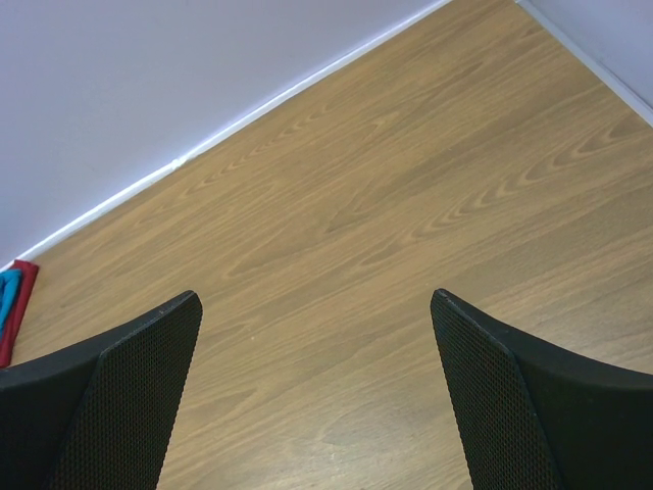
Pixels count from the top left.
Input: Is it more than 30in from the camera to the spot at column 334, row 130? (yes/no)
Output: no
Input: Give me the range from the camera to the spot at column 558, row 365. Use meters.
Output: 0.078
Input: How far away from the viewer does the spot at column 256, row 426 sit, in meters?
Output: 0.382
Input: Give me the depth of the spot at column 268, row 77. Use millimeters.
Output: 573
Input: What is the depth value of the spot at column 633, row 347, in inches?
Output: 11.1
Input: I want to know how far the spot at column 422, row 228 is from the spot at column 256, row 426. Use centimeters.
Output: 25.0
